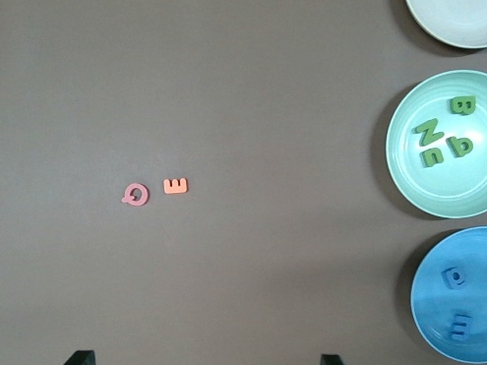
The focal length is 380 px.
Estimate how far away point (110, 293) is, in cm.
57.0
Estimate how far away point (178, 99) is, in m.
0.54
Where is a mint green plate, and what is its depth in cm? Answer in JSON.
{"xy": [459, 179], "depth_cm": 53.8}
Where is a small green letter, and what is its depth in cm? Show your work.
Location: (461, 105)
Opposite edges: (451, 105), (475, 105)
Apparent size = 475 - 451 = 24 px
True size ~ 3.4 cm
Distance = focal length * true size / apparent size = 380 * 3.4 / 24 = 53.8 cm
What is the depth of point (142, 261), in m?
0.56
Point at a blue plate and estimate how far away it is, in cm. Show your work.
Location: (472, 277)
Opposite edges: (477, 227), (477, 363)
Apparent size = 363 - 227 = 136 px
True size ~ 19.8 cm
Distance = focal length * true size / apparent size = 380 * 19.8 / 136 = 55.3 cm
